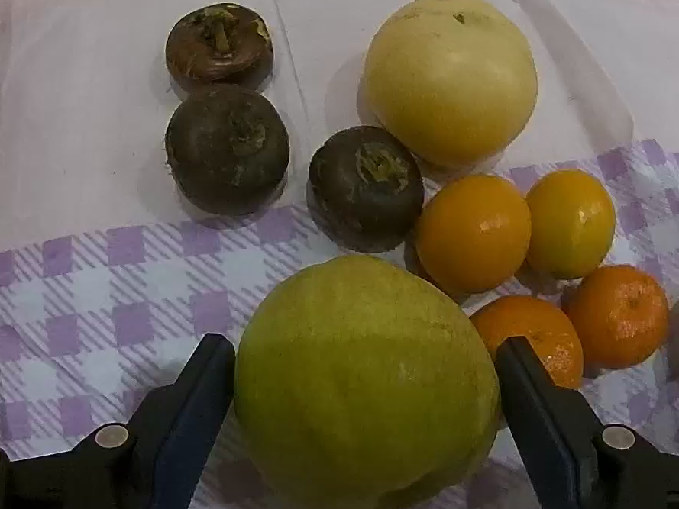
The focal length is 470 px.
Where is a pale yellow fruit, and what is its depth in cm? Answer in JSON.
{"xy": [450, 81], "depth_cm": 14.0}
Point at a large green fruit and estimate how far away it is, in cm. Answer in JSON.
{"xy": [362, 390], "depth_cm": 8.2}
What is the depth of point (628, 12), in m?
0.252
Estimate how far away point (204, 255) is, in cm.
14.2
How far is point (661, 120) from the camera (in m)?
0.217
